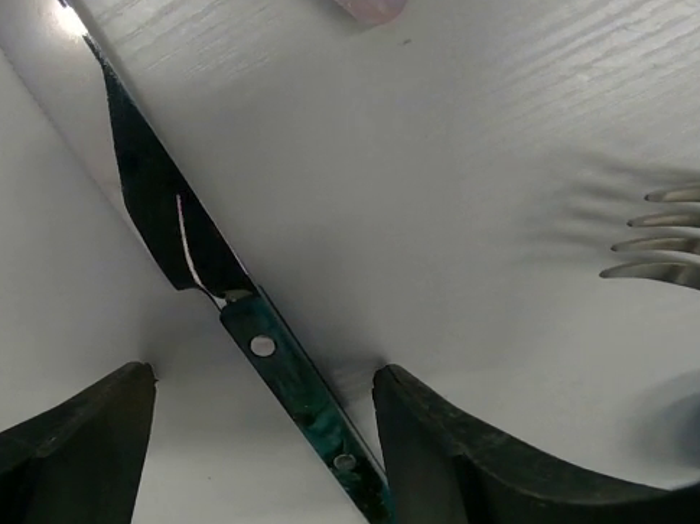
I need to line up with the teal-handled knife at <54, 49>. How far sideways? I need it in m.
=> Something like 0.039m left.
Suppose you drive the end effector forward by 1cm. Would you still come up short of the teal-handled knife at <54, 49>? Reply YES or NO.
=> YES
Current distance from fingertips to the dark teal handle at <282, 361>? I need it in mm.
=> I estimate 7mm.
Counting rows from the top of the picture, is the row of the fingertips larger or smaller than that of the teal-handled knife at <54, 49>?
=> The row number is larger for the fingertips.
